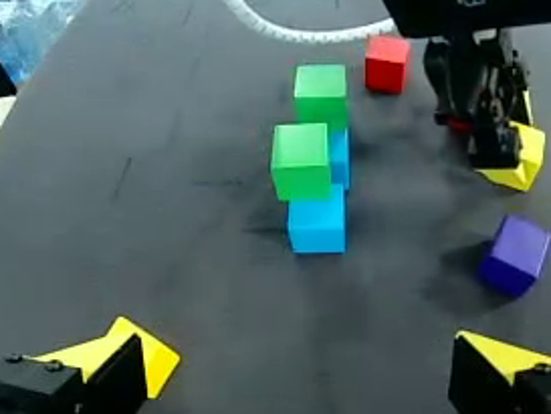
If the arms must not cross, with one working from the image's left and the other from its right, which object goes to the right arm, the purple cube at x=511, y=265 or the red cube at x=386, y=51? Answer in JSON. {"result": "the purple cube"}
Would a person facing the camera need to reach to their right to get the purple cube at x=511, y=265? Answer in JSON. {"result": "no"}
To swap the red cube at x=386, y=51 and the green cube at x=301, y=144, which way should someone at the camera slide the red cube at x=386, y=51, left or right? Answer in JSON. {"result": "left"}
